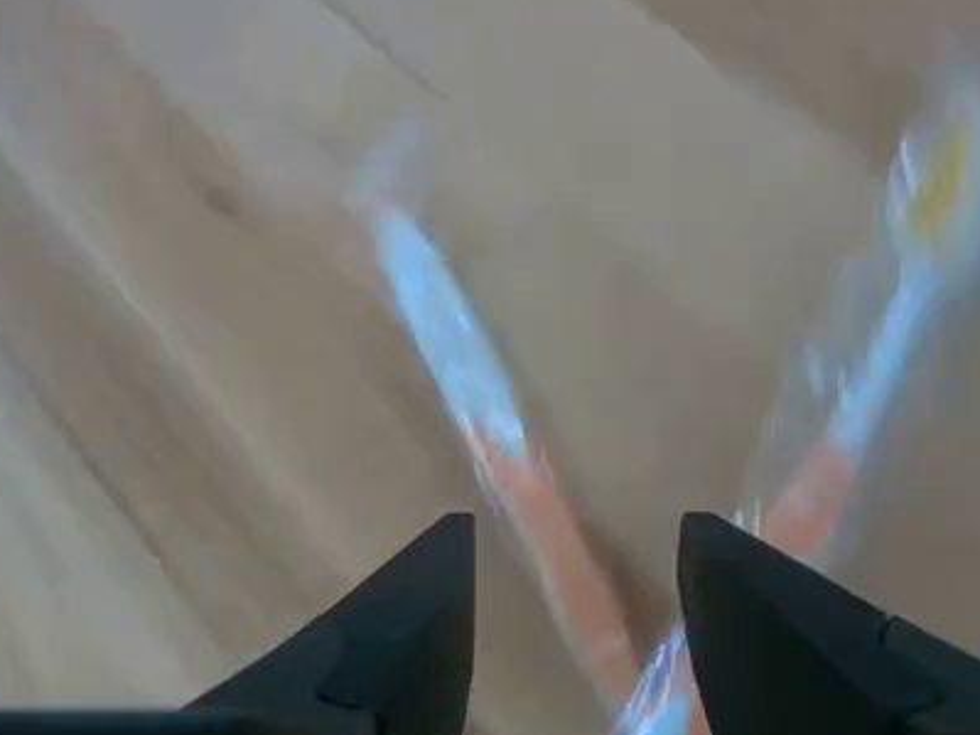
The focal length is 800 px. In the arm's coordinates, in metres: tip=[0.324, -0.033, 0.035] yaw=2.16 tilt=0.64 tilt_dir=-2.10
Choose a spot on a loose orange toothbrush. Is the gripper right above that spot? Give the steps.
Loose orange toothbrush: at (509, 473)
Going straight down, the gripper lands at: (646, 545)
Offset right in the picture ≈ -0.026 m
Offset up in the picture ≈ 0.014 m
Picture right, in the arm's axes = (cos(yaw), sin(yaw)) = (cos(2.16), sin(2.16)) = (-0.556, 0.831)
Picture up, in the arm's axes = (-sin(yaw), cos(yaw)) = (-0.831, -0.556)
Move = offset right × picture right + offset up × picture up = -0.026 × (-0.556, 0.831) + 0.014 × (-0.831, -0.556) = (0.003, -0.029) m
Goal = tip + move = (0.324, -0.033) + (0.003, -0.029) = (0.327, -0.062) m
Distance to move = √(0.003² + (-0.029)²) = 0.029 m
Lined up (within 0.02 m)? 0.029 ≥ 0.02, so no
